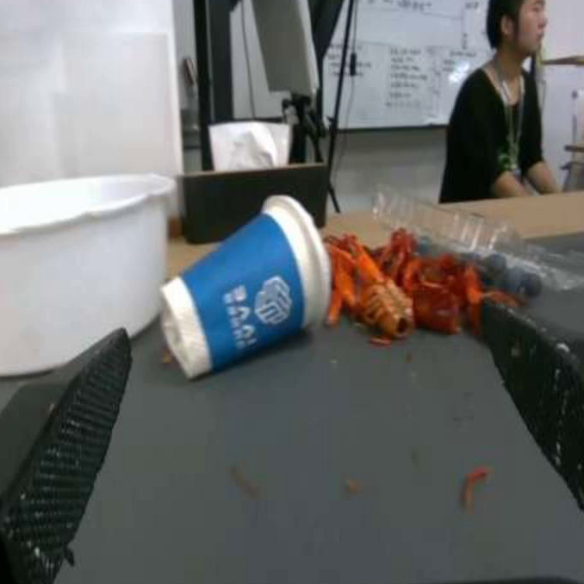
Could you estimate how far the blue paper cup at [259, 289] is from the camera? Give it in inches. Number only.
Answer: 12.4
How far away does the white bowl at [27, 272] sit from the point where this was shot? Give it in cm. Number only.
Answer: 29.8
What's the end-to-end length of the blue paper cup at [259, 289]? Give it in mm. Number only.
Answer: 134
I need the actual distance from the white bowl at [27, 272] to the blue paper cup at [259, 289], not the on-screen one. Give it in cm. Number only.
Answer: 16.8
